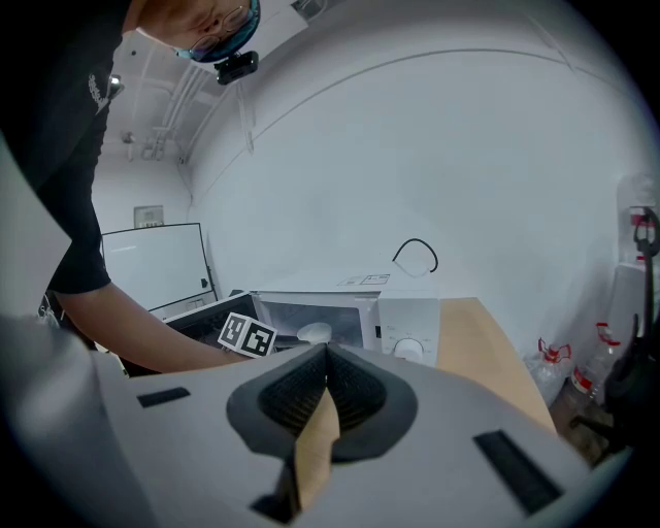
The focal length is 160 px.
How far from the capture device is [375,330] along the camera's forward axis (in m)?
0.235

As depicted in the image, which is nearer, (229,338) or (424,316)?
(424,316)

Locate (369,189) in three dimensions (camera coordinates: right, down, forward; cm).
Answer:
(19.2, -36.2, 69.5)

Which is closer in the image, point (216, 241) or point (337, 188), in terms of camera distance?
point (337, 188)

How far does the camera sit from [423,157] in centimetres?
54.8

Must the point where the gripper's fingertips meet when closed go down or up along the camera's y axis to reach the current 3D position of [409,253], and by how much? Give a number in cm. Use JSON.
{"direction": "up", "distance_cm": 10.3}

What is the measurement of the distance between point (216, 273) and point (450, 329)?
221.6 centimetres

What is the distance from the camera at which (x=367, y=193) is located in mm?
703

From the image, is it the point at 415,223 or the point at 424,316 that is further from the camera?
the point at 415,223

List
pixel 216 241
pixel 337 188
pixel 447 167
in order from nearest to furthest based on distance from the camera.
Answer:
pixel 447 167, pixel 337 188, pixel 216 241

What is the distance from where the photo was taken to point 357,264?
0.797m

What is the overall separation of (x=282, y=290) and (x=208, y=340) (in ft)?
0.699

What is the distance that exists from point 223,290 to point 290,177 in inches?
61.00

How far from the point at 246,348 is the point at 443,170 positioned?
88.4cm

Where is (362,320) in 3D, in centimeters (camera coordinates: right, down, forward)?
(5.3, 9.2, 24.4)

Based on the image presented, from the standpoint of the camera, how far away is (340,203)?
77.9 centimetres

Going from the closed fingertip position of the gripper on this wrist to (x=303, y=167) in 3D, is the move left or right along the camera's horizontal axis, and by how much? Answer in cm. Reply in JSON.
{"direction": "left", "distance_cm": 15.0}

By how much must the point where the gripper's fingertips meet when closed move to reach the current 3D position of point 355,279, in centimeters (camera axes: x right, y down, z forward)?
(5.7, -2.2, 19.7)

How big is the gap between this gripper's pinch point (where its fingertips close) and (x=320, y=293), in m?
0.170

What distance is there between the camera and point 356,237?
775 mm

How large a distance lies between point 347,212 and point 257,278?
3.056 ft

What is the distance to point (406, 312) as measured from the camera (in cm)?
17.8

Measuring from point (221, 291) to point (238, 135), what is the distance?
1.744 m

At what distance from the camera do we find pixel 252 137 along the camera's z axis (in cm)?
102.0

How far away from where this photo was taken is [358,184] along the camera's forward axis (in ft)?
2.347

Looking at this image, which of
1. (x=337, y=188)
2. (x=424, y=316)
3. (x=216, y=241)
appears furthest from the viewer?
(x=216, y=241)

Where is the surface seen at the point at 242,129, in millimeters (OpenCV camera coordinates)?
(-807, -1254, 1062)
